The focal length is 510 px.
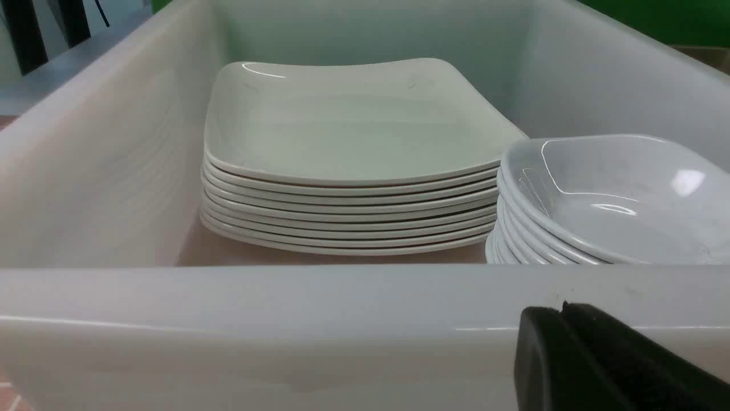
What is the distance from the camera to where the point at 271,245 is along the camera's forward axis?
359mm

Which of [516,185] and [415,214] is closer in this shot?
[516,185]

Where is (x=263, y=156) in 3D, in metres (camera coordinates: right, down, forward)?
(-0.094, -0.050, 0.465)

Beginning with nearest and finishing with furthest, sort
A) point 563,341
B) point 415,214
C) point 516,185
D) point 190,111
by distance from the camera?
point 563,341 → point 516,185 → point 415,214 → point 190,111

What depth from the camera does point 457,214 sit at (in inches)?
13.94

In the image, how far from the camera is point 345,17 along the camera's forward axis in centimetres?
54.9

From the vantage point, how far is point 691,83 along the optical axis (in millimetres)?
327

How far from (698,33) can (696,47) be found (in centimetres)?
1.5

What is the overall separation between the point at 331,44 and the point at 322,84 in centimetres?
5.5

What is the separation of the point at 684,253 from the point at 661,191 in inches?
1.87

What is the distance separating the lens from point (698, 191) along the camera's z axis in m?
0.268

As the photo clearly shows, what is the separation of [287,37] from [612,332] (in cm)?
52.4

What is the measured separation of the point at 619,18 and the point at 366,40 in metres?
0.298

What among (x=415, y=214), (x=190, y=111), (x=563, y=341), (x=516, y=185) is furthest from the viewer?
(x=190, y=111)

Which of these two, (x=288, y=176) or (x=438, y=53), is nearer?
(x=288, y=176)

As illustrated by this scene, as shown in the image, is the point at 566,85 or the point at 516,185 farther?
the point at 566,85

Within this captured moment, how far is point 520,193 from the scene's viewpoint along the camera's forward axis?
25.0cm

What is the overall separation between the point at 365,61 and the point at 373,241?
0.293m

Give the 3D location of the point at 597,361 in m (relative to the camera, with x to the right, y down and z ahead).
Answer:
(0.042, 0.028, 0.095)

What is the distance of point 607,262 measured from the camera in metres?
0.215

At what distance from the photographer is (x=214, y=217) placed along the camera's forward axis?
361mm

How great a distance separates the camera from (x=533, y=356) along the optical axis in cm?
10.7

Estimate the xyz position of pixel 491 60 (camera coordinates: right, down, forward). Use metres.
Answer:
(0.137, -0.167, 0.569)
